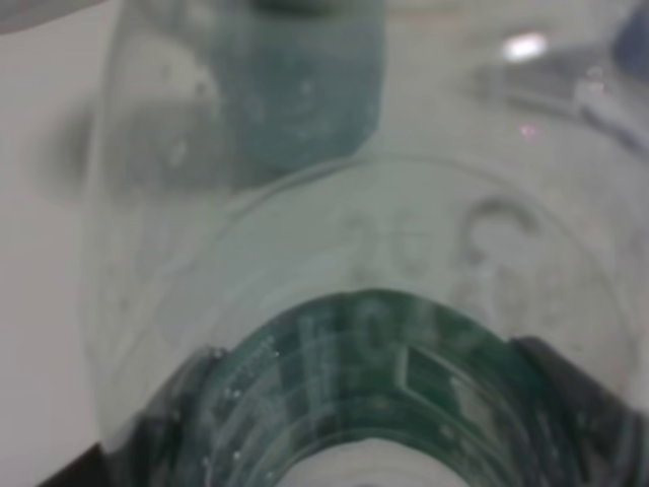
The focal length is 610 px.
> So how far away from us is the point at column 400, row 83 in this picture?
In camera coordinates, the point at column 400, row 83 has a depth of 29.2 cm.
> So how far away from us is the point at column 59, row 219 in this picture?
In camera coordinates, the point at column 59, row 219 has a depth of 21.2 cm.
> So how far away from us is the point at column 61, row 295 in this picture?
In camera coordinates, the point at column 61, row 295 has a depth of 18.8 cm.
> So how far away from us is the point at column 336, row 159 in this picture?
In camera coordinates, the point at column 336, row 159 has a depth of 26.6 cm.
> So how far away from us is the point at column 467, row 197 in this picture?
In camera coordinates, the point at column 467, row 197 has a depth of 26.3 cm.
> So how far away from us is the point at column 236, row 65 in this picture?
In camera coordinates, the point at column 236, row 65 has a depth of 28.7 cm.
